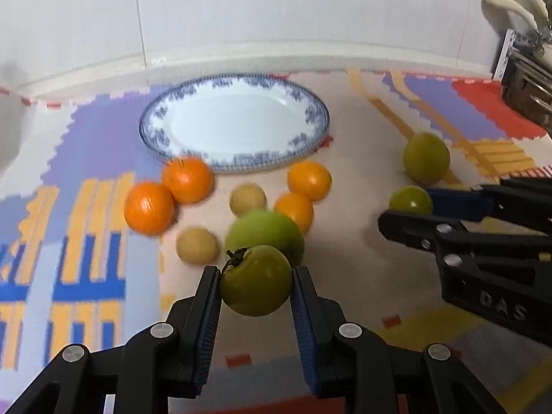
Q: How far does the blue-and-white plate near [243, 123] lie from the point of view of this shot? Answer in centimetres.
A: ~33.4 cm
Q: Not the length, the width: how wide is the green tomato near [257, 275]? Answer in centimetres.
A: ~2.7 cm
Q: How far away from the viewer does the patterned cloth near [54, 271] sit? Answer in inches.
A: ~7.5 in
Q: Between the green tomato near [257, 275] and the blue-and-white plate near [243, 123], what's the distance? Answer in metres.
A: ~0.256 m
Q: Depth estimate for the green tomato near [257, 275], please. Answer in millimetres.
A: ~105 mm
